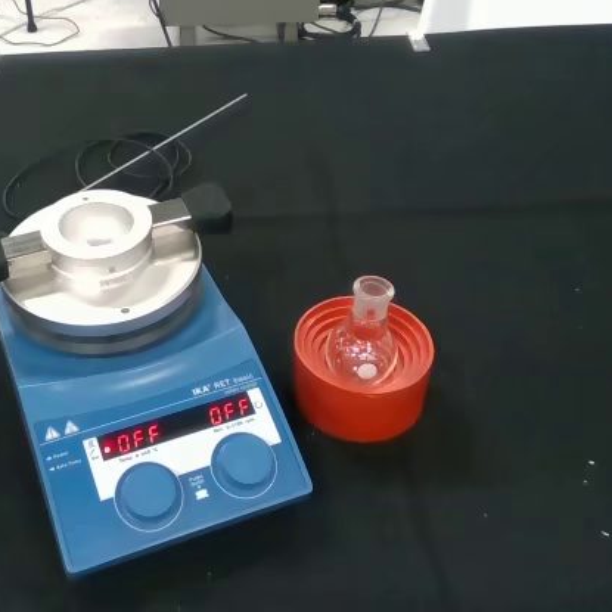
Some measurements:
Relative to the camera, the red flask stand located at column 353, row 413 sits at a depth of sixty centimetres.
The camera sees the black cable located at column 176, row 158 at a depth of eighty-eight centimetres.
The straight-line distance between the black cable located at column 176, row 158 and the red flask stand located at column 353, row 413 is thirty-seven centimetres.
